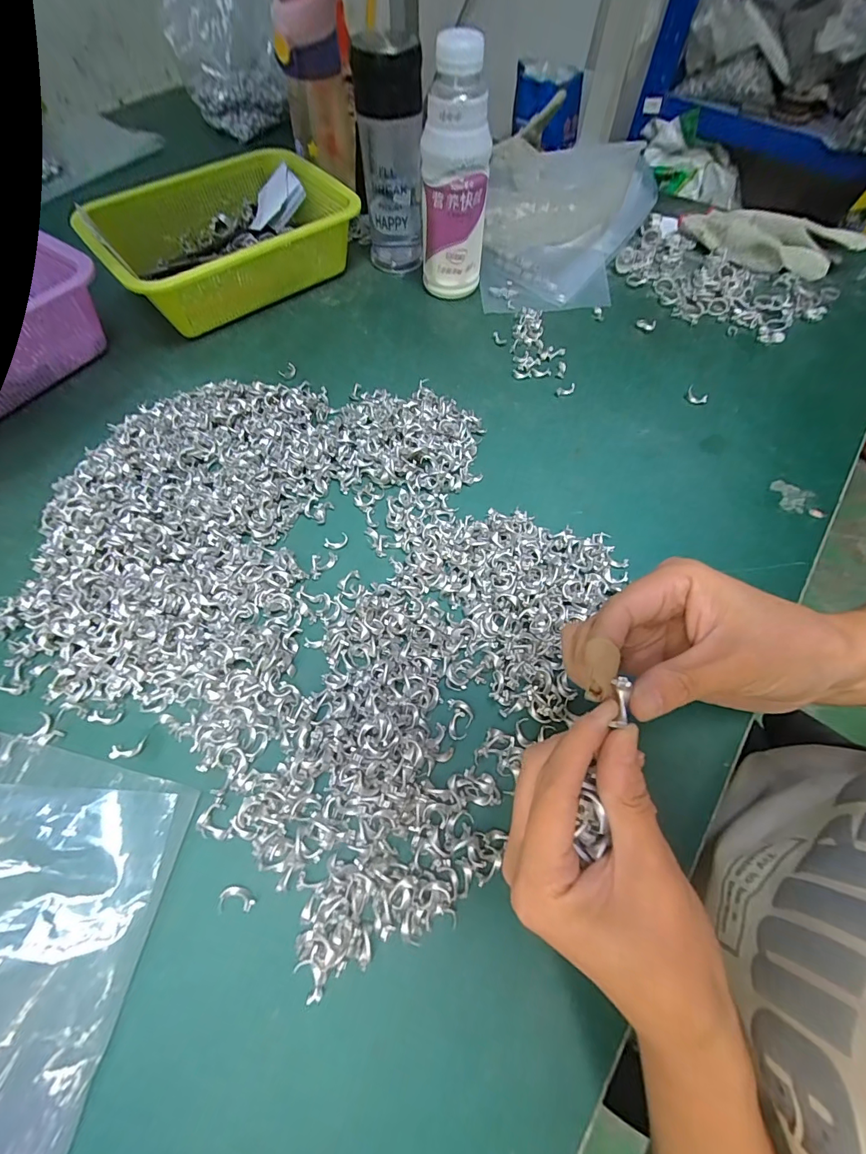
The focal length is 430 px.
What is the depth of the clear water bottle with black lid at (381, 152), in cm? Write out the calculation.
Edge pixels: (386, 30), (395, 273)
Actual span ≈ 26.3 cm
Span in pixels = √((395 - 386)² + (273 - 30)²) = 243 px
Depth = focal length × actual span / span in pixels = 430 × 26.3 / 243 = 46.5 cm
